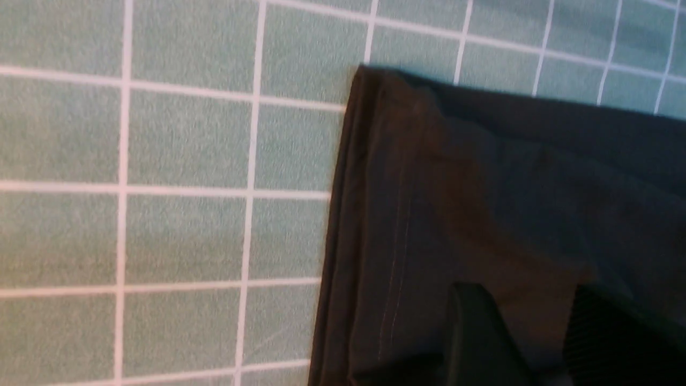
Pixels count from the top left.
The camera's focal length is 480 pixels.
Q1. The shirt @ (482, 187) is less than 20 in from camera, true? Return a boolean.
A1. True

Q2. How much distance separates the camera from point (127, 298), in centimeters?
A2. Estimated at 18.7 cm.

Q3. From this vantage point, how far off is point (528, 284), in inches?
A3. It's about 10.1 in away.

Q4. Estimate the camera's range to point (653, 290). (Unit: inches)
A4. Roughly 11.7 in.

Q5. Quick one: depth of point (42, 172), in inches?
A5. It's roughly 6.6 in from the lens.

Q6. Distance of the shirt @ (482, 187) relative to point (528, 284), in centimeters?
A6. It's about 6.4 cm.

